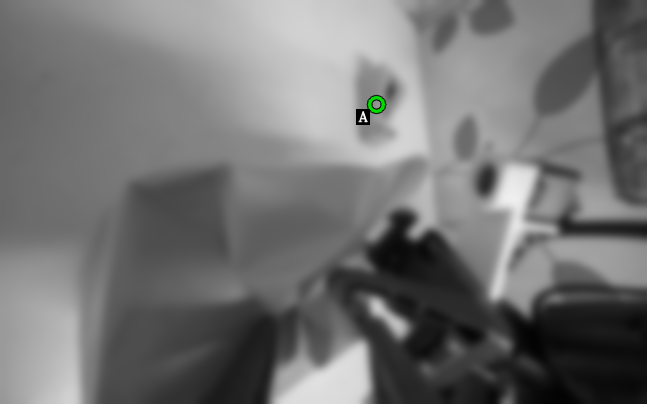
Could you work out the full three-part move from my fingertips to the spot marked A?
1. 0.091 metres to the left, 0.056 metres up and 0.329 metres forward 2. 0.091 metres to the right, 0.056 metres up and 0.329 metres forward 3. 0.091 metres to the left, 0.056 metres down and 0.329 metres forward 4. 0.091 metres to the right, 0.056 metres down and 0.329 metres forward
2

